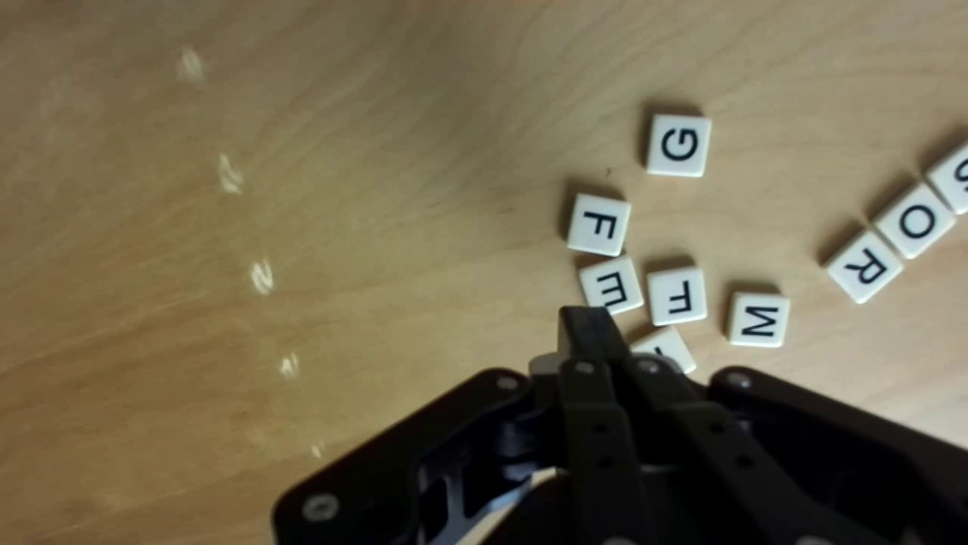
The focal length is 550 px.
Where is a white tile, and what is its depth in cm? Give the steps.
Position in the image: (600, 216)
Edge pixels: (571, 220), (626, 230)
Apparent size = sqrt((626 - 571)^2 + (230 - 220)^2) = 56 px
True size: about 1.9 cm
Depth = focal length * true size / apparent size = 550 * 1.9 / 56 = 18.7 cm
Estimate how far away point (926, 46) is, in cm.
17.2
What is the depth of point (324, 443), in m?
0.217
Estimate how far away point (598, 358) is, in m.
0.133
